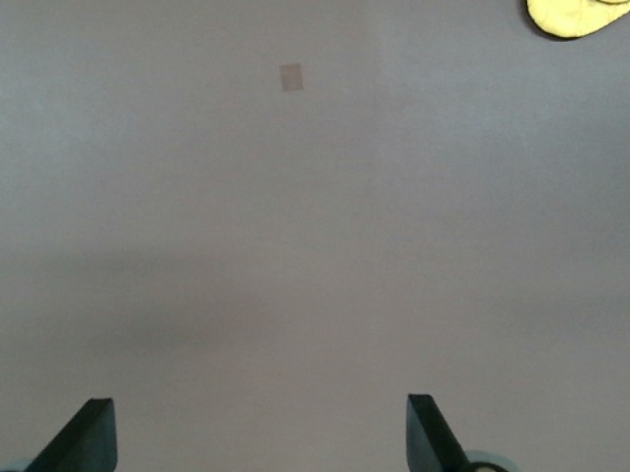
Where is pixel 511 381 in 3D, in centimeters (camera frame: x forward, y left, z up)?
(60.2, -23.4, -17.4)

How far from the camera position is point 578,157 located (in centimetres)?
56.3

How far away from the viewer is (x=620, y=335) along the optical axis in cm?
59.4

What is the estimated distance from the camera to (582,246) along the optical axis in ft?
1.897

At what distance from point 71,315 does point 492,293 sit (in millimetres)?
502

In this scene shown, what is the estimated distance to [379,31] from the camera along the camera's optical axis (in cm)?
54.0

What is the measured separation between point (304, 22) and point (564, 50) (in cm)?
28.9

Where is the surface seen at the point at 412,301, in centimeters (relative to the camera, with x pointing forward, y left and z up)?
(58.5, -11.3, -7.6)

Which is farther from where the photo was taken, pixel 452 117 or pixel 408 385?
pixel 408 385

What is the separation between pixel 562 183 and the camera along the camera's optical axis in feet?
1.859

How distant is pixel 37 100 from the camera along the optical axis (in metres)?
0.546

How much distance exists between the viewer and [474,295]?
58.5 centimetres

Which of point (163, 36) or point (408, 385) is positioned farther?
point (408, 385)

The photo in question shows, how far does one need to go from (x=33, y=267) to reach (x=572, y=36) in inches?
26.28

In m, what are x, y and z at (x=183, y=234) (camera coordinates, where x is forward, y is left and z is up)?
(0.570, 0.154, 0.002)

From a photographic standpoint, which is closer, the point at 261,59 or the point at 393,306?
the point at 261,59

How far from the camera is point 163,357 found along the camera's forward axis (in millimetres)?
593

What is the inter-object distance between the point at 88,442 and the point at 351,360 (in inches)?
19.16

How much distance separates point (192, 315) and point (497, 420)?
0.389m

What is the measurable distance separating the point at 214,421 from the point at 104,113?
391 mm

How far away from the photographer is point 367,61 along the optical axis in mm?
544
